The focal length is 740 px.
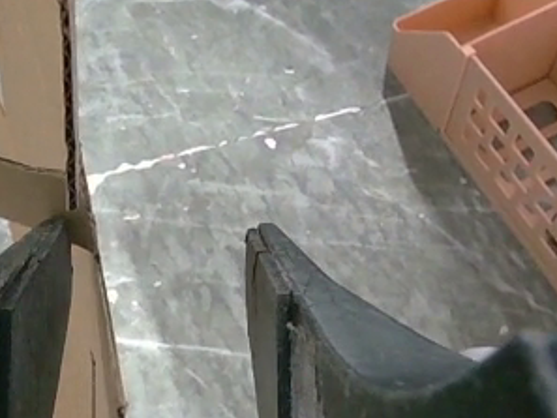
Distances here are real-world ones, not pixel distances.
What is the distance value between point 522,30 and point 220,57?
0.659 feet

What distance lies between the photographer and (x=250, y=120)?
495 mm

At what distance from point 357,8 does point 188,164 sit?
0.556 feet

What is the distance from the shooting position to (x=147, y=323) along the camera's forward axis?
17.32 inches

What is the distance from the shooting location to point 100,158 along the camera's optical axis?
48.7cm

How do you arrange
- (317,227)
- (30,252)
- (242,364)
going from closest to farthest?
(30,252) < (242,364) < (317,227)

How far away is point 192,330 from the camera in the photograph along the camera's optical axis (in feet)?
1.434

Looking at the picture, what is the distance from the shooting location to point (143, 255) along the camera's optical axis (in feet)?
1.500

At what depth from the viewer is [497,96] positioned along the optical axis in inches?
15.77

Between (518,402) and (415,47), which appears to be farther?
(415,47)

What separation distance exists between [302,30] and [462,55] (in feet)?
0.484

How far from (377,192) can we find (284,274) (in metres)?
0.360

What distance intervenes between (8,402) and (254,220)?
359 mm

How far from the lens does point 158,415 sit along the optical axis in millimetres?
418

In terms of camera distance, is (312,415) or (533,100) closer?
(312,415)

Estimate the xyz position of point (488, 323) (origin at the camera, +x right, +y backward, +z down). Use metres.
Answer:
(0.116, -0.435, 0.063)

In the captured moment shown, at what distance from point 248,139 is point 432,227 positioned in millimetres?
128

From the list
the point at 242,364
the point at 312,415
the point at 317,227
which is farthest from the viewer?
the point at 317,227

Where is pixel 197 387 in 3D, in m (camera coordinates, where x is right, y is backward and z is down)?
(-0.046, -0.424, 0.100)

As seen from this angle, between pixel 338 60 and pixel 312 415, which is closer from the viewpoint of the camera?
pixel 312 415

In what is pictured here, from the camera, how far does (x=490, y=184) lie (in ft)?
1.498

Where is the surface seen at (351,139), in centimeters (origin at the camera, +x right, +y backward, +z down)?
(4.6, -48.7, -4.6)

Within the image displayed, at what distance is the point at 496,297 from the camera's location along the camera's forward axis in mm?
441
